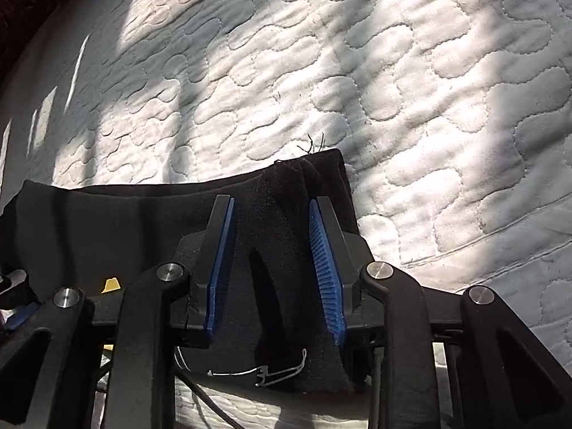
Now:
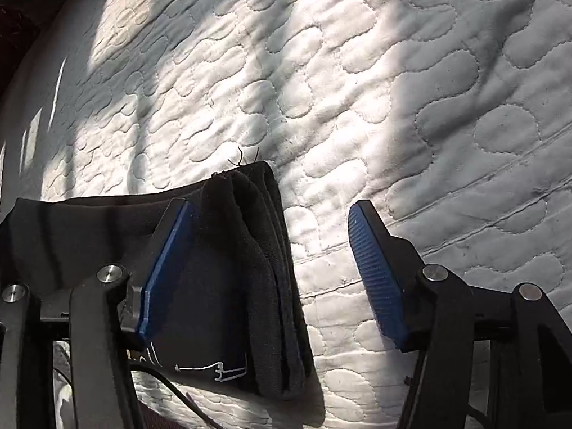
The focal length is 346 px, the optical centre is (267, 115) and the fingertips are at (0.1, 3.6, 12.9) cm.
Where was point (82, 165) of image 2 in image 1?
[106, 153]
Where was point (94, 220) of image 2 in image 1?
[124, 209]
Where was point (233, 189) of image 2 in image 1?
[304, 182]
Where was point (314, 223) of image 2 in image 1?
[394, 234]
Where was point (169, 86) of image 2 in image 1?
[222, 74]
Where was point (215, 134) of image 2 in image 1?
[281, 130]
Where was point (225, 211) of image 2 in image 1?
[291, 203]
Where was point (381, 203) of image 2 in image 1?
[472, 216]
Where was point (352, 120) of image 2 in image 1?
[444, 128]
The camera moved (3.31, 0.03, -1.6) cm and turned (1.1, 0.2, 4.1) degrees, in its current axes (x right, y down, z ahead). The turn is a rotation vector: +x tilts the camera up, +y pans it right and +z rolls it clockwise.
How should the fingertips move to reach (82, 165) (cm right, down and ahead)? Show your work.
In image 1: (106, 153)
Lens distortion: too large to triangulate
Depth by eye ~ 25.1 cm
Right of the camera ~ -15.0 cm
Down from the camera ~ 4.1 cm
From the fingertips = (right, down, depth) - fingertips = (-15.0, 4.1, 25.1) - (0.1, 3.6, 12.9) = (-15.1, 0.5, 12.2) cm
Between the fingers? no
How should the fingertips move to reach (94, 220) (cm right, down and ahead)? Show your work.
In image 1: (124, 209)
Lens distortion: too large to triangulate
Depth by eye ~ 20.3 cm
Right of the camera ~ -11.5 cm
Down from the camera ~ 7.0 cm
From the fingertips = (right, down, depth) - fingertips = (-11.5, 7.0, 20.3) - (0.1, 3.6, 12.9) = (-11.6, 3.4, 7.4) cm
Between the fingers? no
